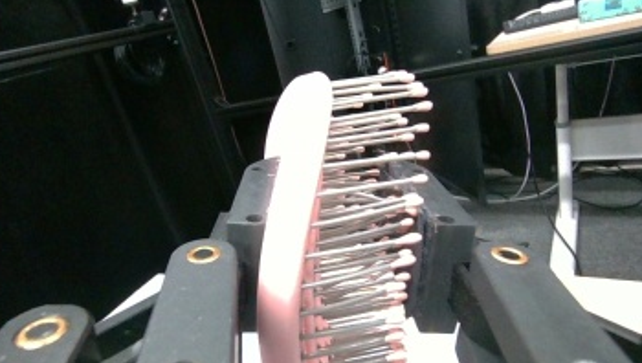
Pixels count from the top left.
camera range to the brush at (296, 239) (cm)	7
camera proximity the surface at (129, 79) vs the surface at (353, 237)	surface at (353, 237)
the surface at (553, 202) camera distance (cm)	162
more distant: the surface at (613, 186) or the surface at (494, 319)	surface at (613, 186)
